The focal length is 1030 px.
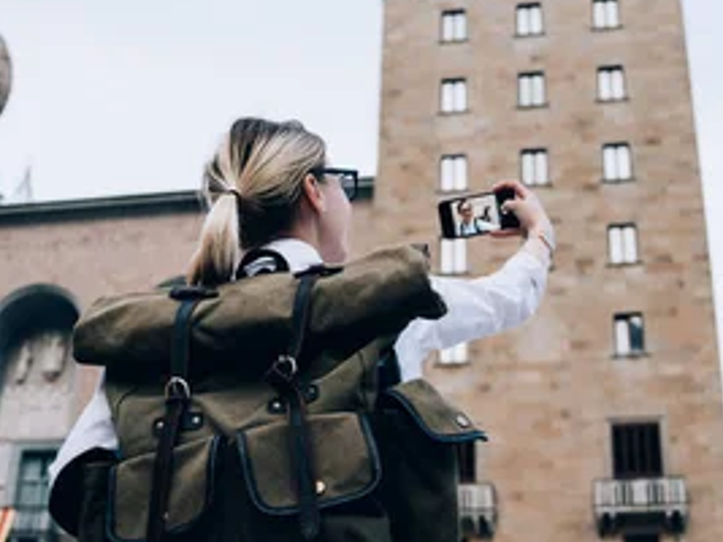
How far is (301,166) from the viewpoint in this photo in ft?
9.02

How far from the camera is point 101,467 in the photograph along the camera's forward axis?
2.29 m

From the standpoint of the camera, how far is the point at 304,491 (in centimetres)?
199

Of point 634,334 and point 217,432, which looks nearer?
point 217,432

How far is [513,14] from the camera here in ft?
115

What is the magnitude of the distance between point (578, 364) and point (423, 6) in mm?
14273

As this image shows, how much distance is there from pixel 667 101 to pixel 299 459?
3234cm

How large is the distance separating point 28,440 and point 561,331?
17.5 metres

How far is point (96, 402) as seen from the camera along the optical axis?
2.43 metres

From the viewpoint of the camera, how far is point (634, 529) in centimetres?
2714

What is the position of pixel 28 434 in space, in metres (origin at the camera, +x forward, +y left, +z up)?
(34.21, 10.74, -5.30)

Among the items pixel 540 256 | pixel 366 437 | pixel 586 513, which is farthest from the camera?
pixel 586 513

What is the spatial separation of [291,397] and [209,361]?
209mm

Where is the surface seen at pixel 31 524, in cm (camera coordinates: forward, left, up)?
(3078, 958, -737)

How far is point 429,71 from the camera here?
34.6 meters

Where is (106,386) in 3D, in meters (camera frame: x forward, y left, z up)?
(2.37, 0.57, -0.26)

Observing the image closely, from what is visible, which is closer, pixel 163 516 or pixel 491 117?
pixel 163 516

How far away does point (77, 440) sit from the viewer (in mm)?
2370

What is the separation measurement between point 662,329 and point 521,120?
327 inches

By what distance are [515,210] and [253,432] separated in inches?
48.6

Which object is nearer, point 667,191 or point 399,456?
point 399,456

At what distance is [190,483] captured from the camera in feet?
6.79

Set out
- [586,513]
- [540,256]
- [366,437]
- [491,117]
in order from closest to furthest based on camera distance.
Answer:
[366,437] → [540,256] → [586,513] → [491,117]
